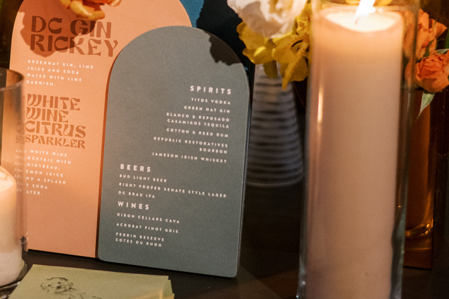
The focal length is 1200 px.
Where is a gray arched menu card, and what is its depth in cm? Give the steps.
Location: (175, 154)
Edges: (170, 267), (180, 26)
Size in the image = √((180 - 170)² + (267 - 26)²) = 241 px
Physical size ≈ 18.4 cm
Distance from the camera = focal length · physical size / size in the image = 1200 · 18.4 / 241 = 91.6 cm
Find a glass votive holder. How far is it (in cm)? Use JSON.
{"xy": [357, 156], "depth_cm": 83.1}
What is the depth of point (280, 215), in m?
1.017
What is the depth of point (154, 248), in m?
0.925
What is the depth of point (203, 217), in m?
0.917
